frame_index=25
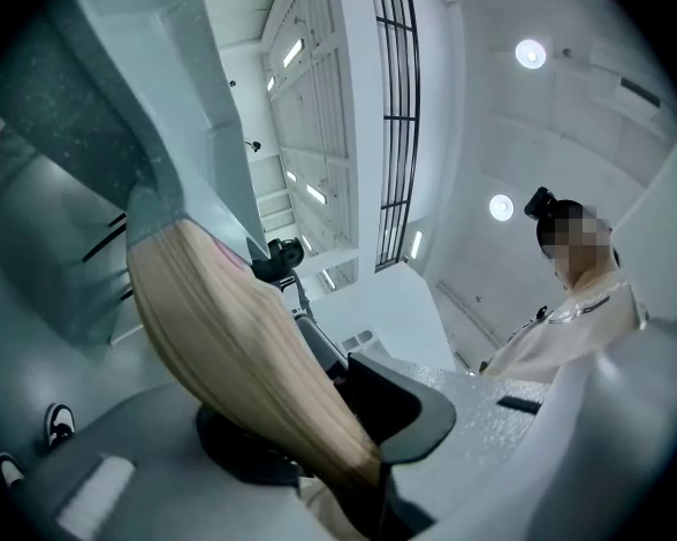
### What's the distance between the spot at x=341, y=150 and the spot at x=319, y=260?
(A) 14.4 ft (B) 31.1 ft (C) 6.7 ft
C

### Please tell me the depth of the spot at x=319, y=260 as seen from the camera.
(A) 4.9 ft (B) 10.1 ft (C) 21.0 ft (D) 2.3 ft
B

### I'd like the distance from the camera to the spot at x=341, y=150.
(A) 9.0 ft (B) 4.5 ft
A

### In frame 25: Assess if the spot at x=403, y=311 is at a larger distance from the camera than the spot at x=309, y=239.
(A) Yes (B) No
B

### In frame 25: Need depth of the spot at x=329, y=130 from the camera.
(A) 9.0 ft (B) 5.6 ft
A

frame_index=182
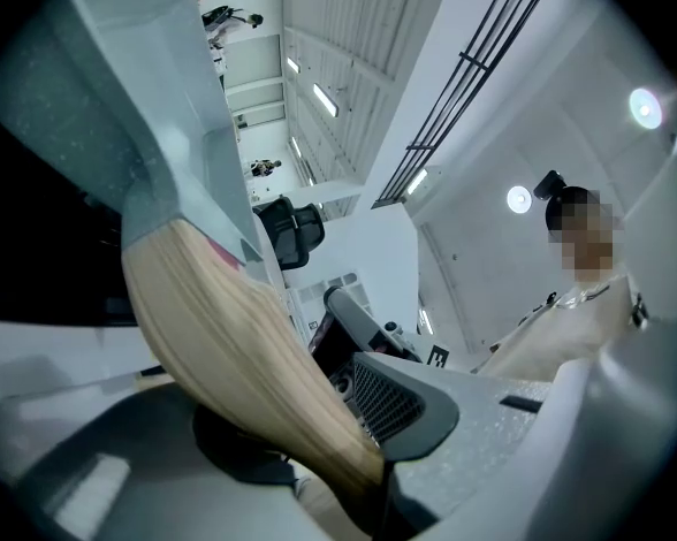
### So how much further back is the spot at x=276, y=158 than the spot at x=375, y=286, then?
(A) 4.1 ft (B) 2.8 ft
A

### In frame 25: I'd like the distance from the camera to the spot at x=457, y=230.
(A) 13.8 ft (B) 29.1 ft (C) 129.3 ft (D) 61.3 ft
A

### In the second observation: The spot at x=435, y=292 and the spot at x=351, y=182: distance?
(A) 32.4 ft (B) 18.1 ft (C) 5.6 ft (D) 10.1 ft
B

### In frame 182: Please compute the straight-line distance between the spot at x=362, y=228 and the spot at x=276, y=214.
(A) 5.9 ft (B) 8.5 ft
B

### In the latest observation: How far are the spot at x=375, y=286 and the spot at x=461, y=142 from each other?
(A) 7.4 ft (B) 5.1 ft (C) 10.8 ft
C

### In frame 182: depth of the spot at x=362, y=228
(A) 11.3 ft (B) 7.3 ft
A

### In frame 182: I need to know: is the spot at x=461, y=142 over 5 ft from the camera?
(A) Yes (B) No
A

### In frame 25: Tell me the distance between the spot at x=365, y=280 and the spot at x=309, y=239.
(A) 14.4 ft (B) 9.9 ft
B

